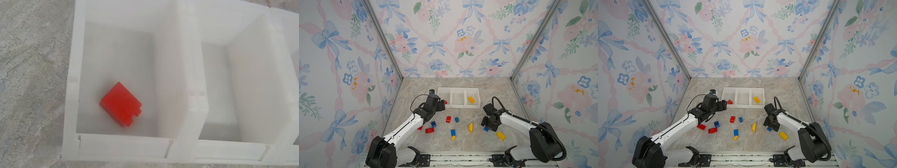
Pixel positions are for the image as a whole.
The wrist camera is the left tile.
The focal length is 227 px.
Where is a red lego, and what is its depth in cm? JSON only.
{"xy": [121, 103], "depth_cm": 25.9}
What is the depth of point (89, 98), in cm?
26.9
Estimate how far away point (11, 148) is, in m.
0.232
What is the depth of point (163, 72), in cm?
27.5
